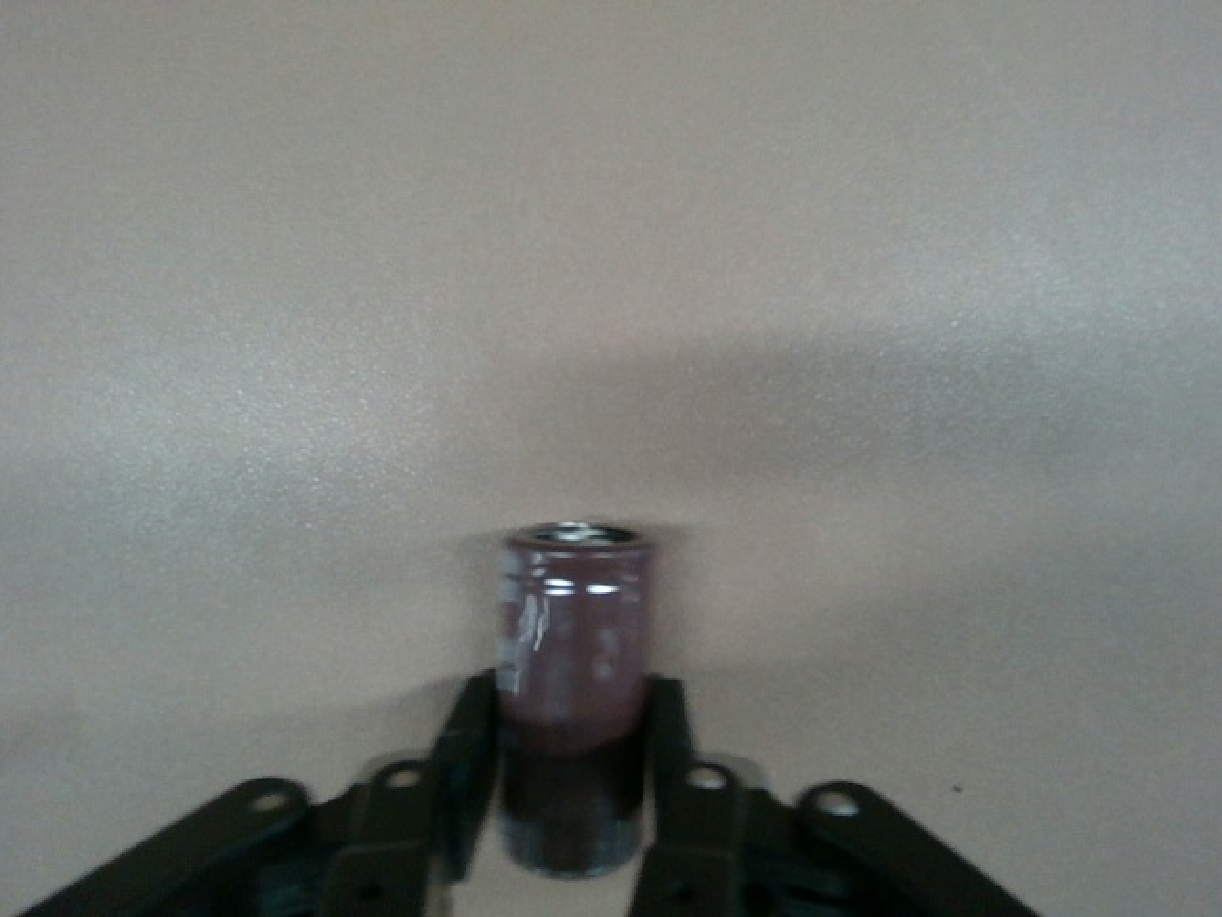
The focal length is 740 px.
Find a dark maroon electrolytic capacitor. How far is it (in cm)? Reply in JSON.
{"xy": [575, 577], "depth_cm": 13.4}
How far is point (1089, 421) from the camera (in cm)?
15.8
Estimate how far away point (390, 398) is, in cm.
15.6
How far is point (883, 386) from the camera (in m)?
0.157
